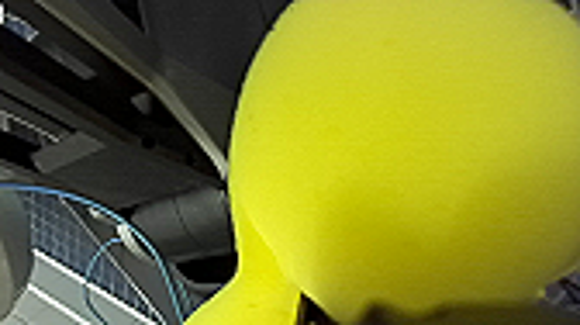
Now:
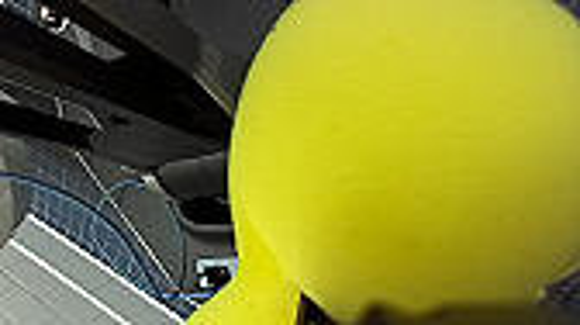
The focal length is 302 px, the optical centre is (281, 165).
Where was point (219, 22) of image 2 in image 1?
[196, 58]
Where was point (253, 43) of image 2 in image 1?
[234, 77]
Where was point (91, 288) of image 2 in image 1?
out of view
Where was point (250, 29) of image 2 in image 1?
[228, 62]
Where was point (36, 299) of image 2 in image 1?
out of view
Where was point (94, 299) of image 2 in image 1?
out of view
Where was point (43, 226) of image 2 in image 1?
[64, 269]
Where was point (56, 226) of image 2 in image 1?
[77, 268]
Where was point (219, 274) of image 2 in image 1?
out of view
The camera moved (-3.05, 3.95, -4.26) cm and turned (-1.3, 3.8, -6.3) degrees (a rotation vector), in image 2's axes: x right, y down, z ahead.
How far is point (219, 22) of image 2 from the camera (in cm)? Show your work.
Match in image 1: (196, 58)
Lens distortion: small
With the camera's turn undone = (196, 58) rotated by (1.3, -3.8, 6.3) degrees = (186, 38)
Parallax in x = 186 - 219 = -33 px
Pixels from centre = 186 - 281 = -95 px
Depth = (focal length * move right - pixels from centre * move ahead) / parallax = (302 * (-3.05) - (-95) * (-4.26)) / (-33) = (-921.1 - 404.7) / (-33) = -1325.8 / (-33) = 40.2 cm
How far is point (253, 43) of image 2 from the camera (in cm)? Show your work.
Match in image 1: (234, 77)
Lens distortion: small
With the camera's turn undone = (234, 77) rotated by (1.3, -3.8, 6.3) degrees = (223, 63)
Parallax in x = 223 - 253 = -30 px
Pixels from centre = 223 - 281 = -58 px
Depth = (focal length * move right - pixels from centre * move ahead) / parallax = (302 * (-3.05) - (-58) * (-4.26)) / (-30) = (-921.1 - 247.08) / (-30) = -1168.18 / (-30) = 38.9 cm
